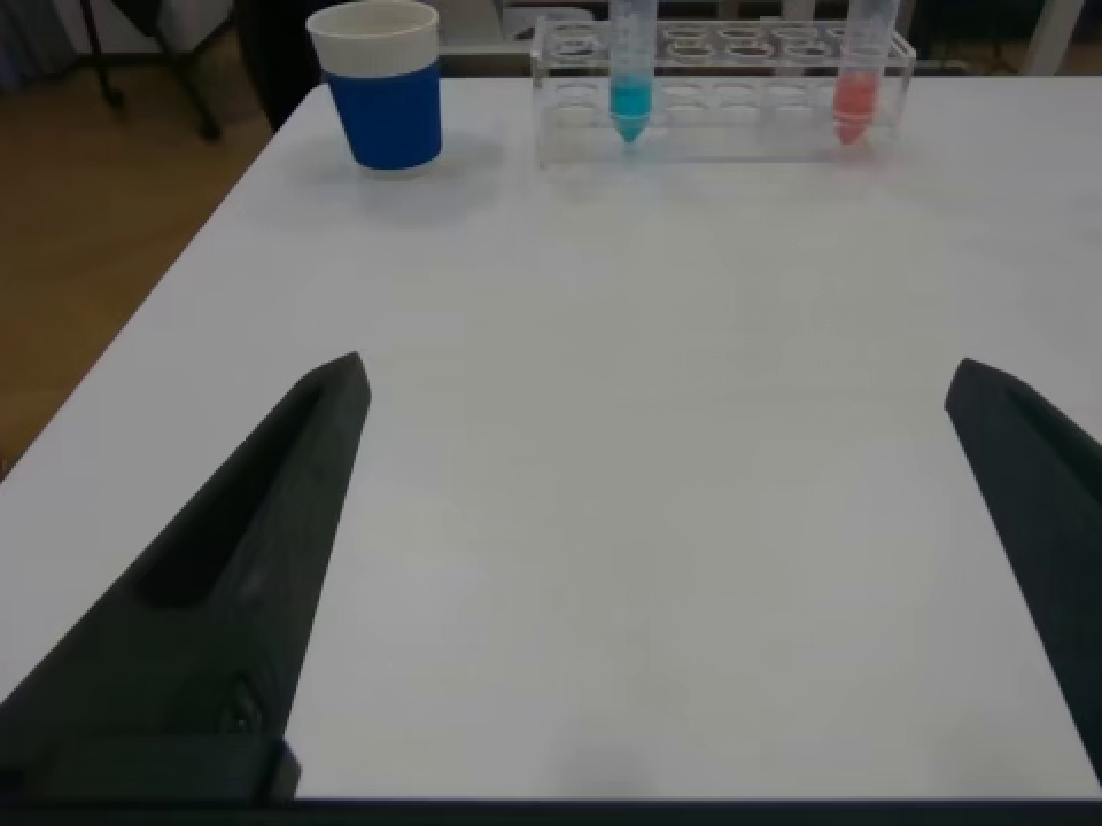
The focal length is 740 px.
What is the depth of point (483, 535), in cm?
27.9
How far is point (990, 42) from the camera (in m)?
2.903
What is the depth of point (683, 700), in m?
0.233
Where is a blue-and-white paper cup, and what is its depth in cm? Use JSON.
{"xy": [396, 113], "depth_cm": 45.7}
